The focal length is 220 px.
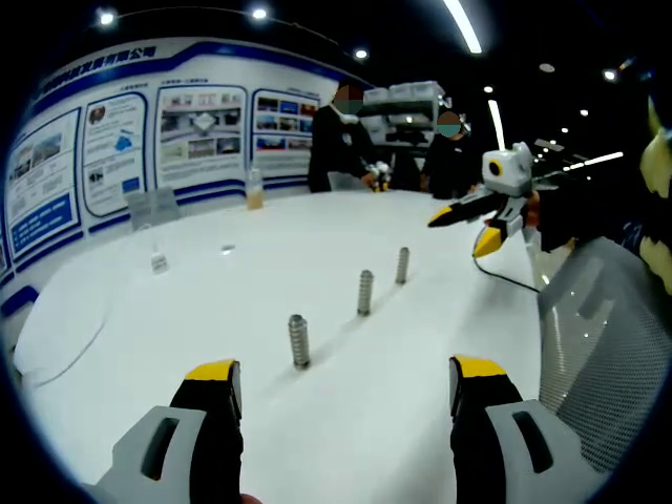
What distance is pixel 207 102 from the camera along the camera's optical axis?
1.42 meters

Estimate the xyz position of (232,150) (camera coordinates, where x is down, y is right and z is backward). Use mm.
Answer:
(-1052, -1065, -1825)

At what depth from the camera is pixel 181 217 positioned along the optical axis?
1655 mm

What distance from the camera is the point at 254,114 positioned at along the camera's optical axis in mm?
1834

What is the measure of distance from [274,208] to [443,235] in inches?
26.44

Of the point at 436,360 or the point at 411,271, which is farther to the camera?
the point at 411,271

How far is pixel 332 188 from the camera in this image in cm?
153.8

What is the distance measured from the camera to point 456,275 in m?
0.37

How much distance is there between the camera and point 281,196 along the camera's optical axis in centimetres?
242.4

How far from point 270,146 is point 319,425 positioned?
8.230 ft

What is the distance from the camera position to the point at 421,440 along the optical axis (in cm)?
11.9

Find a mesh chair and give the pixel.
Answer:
[604,335]

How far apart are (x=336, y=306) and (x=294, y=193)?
8.039 ft

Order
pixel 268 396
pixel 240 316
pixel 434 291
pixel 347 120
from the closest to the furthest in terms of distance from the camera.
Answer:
pixel 268 396
pixel 240 316
pixel 434 291
pixel 347 120

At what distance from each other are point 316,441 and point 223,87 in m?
2.50

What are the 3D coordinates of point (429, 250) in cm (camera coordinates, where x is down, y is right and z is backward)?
(-1.7, 20.4, -48.4)

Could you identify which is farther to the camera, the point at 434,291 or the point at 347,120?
the point at 347,120

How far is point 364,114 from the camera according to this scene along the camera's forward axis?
273.1cm
